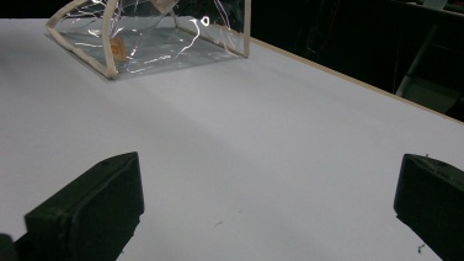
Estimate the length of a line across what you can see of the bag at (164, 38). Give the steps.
Real span ≈ 29.7 cm
Edges: (54, 38), (248, 38)
Span in pixels = 248 − 54 = 194 px
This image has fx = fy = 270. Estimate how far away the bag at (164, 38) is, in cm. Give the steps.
Distance from the camera = focal length × real span / span in pixels = 270 × 29.7 / 194 = 41.3 cm
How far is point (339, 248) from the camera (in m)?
0.180
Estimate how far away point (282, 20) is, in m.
1.551
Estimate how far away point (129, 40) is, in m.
0.370
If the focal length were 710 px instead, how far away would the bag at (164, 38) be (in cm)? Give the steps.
Distance from the camera = focal length × real span / span in pixels = 710 × 29.7 / 194 = 108.7 cm
